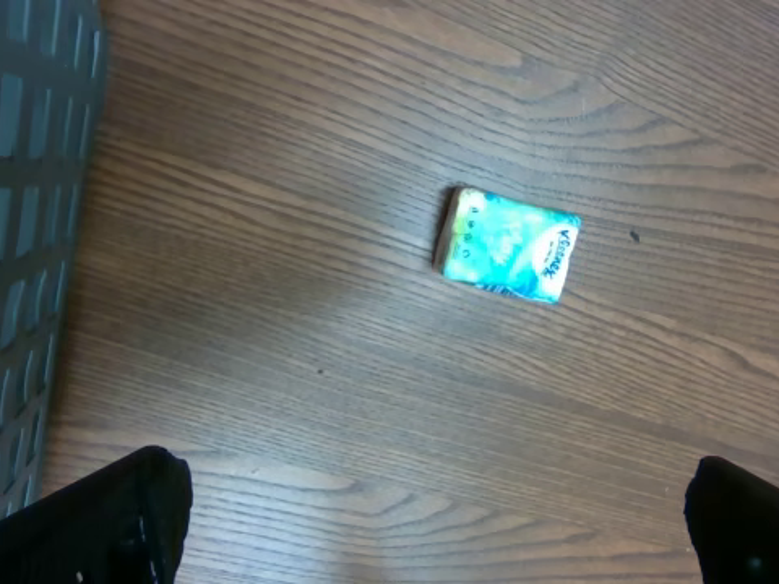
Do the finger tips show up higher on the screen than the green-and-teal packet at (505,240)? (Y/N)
N
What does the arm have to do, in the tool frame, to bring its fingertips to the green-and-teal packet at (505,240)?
1.6 inches to the right; 1.3 inches down; 8.3 inches forward
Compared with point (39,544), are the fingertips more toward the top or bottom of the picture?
top
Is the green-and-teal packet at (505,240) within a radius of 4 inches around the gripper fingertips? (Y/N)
N
